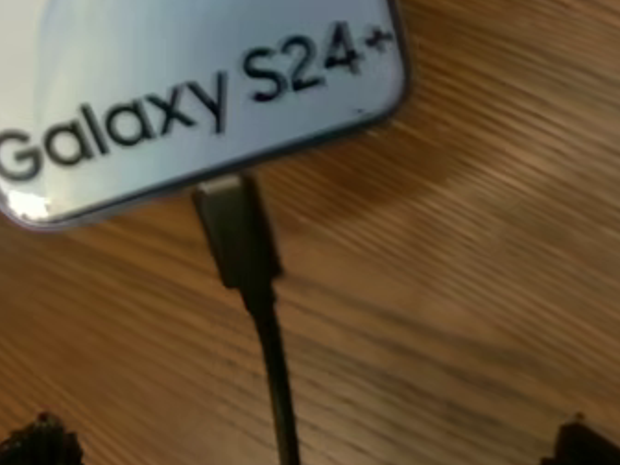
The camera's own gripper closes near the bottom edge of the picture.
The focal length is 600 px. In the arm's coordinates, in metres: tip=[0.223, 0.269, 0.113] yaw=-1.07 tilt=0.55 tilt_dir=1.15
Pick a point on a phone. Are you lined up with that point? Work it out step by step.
Phone: at (154, 41)
Where the gripper would land: (444, 332)
Offset right in the picture ≈ -0.024 m
Offset up in the picture ≈ 0.064 m
Picture right, in the arm's axes = (cos(yaw), sin(yaw)) = (cos(-1.07), sin(-1.07)) = (0.480, -0.877)
Picture up, in the arm's axes = (-sin(yaw), cos(yaw)) = (0.877, 0.480)
Move = offset right × picture right + offset up × picture up = -0.024 × (0.480, -0.877) + 0.064 × (0.877, 0.480) = (0.045, 0.052) m
New position = tip + move = (0.223, 0.269) + (0.045, 0.052) = (0.268, 0.321) m
Length of the move = √(0.045² + 0.052²) = 0.069 m
Lined up (within 0.02 m)? 0.069 ≥ 0.02, so no
